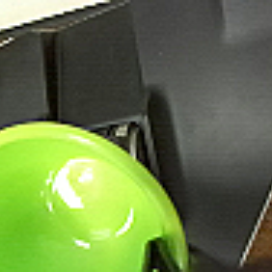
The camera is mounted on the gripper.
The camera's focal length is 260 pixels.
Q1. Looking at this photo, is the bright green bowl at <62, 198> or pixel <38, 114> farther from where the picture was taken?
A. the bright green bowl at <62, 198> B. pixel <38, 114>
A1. B

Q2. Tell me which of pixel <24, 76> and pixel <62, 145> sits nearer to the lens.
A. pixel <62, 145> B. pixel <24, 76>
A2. A

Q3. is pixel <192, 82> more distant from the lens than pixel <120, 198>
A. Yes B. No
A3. A

